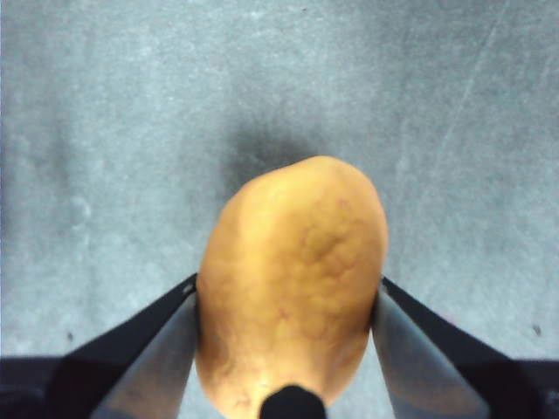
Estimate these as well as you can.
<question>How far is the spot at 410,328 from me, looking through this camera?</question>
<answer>9.6 centimeters</answer>
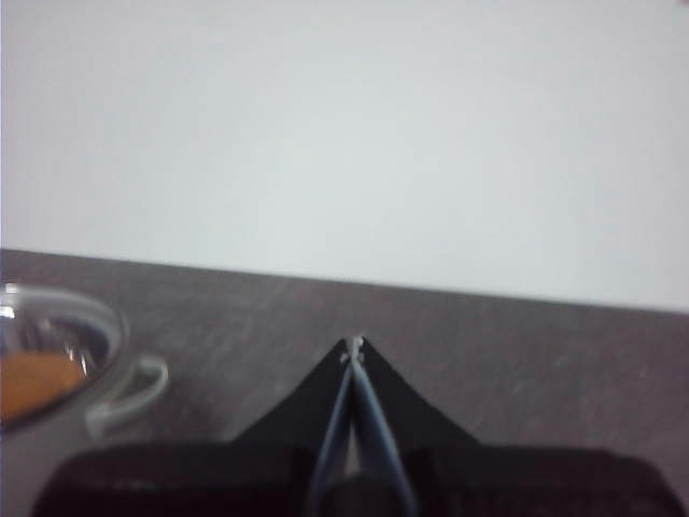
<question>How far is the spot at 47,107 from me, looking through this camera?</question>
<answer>82.0 centimeters</answer>
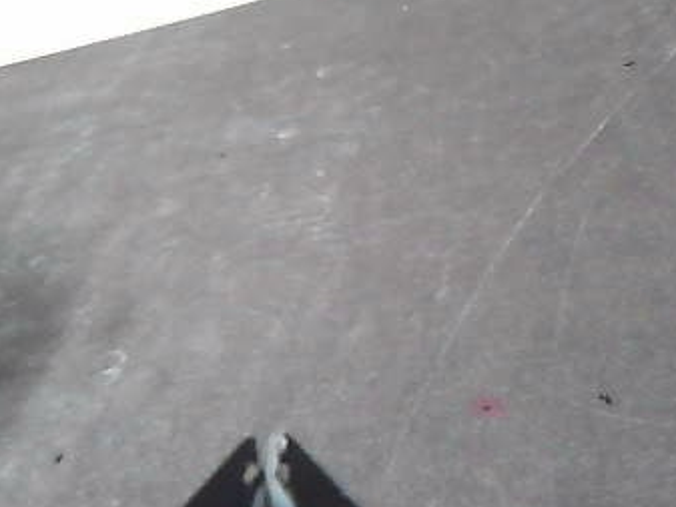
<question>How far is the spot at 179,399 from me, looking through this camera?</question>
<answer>34.1 centimeters</answer>
